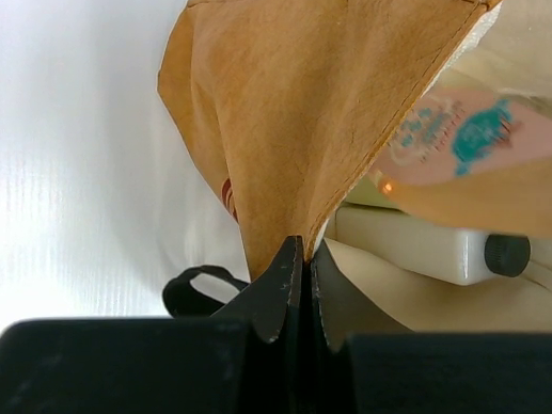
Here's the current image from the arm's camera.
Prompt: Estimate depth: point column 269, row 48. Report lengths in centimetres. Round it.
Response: 17 cm

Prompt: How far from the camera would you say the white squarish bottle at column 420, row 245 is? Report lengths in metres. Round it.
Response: 0.32 m

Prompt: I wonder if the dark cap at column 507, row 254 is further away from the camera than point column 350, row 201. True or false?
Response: False

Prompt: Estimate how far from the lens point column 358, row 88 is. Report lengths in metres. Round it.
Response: 0.13 m

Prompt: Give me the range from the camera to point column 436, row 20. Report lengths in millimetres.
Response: 106 mm

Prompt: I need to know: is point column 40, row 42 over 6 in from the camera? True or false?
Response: True

